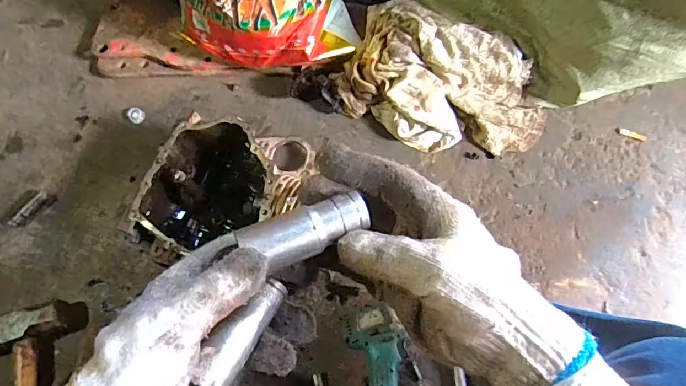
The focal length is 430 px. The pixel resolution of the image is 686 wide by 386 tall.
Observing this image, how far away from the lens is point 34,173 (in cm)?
87.9

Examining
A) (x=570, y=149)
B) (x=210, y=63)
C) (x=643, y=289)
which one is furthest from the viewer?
(x=210, y=63)

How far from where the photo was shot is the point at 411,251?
0.23 metres

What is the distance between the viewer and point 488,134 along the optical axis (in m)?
0.78

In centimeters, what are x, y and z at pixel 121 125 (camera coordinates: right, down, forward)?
(-45.1, -13.7, 90.2)

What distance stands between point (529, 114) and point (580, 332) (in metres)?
0.65

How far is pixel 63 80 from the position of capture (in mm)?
953

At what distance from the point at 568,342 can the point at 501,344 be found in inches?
1.33

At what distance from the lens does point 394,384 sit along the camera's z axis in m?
0.62

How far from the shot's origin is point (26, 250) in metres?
0.81

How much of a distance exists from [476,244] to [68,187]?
881 millimetres

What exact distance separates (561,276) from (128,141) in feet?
2.77

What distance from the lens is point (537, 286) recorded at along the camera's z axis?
697 mm

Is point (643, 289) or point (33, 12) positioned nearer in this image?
point (643, 289)

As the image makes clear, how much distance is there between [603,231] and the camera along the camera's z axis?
0.72 metres

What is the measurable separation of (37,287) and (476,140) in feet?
2.75

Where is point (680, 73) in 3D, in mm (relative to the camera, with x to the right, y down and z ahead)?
(552, -196, 703)

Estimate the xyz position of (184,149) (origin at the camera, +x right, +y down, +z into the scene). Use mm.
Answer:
(-268, -73, 744)

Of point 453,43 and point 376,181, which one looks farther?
point 453,43

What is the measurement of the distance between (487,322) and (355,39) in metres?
0.74

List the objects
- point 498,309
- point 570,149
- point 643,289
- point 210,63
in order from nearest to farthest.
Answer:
point 498,309
point 643,289
point 570,149
point 210,63

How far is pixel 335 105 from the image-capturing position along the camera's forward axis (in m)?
0.84

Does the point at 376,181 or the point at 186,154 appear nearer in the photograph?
the point at 376,181
